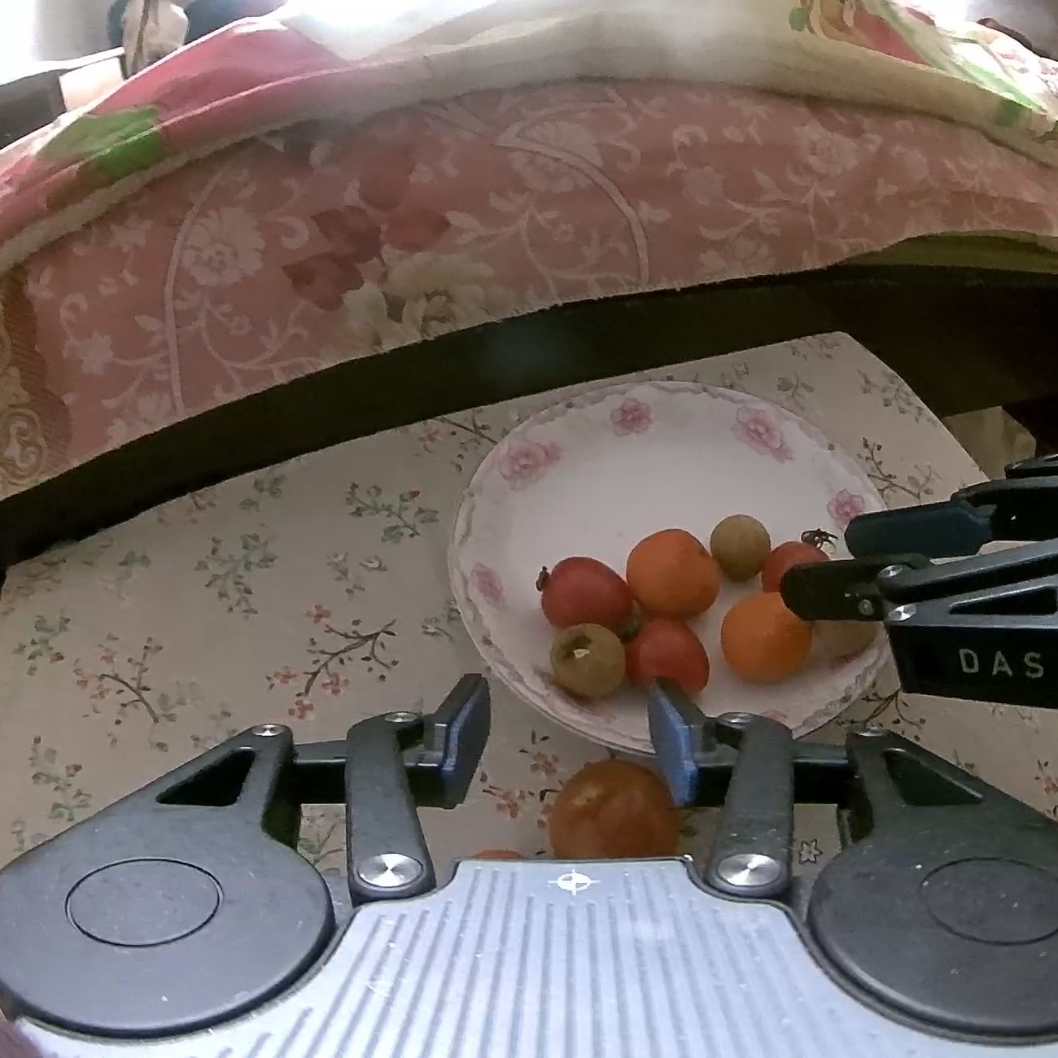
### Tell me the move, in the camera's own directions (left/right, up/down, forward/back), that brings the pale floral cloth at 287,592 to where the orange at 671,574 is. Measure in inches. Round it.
right 7; up 0; back 1

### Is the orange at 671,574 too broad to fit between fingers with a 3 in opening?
No

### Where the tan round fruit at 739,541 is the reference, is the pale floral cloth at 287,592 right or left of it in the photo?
left

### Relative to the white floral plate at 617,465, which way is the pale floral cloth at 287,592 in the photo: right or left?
left

